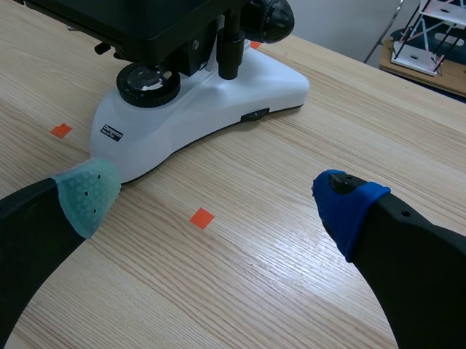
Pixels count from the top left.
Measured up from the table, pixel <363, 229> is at 20.1 cm.
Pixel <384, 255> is 20.7 cm above the table.
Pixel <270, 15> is 14.0 cm above the table.
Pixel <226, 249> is 0.0 cm above the table.
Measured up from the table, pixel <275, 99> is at 3.4 cm.
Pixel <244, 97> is 5.0 cm above the table.
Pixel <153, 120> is 6.9 cm above the table.
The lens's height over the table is 28.7 cm.
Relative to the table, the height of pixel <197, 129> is 3.4 cm.
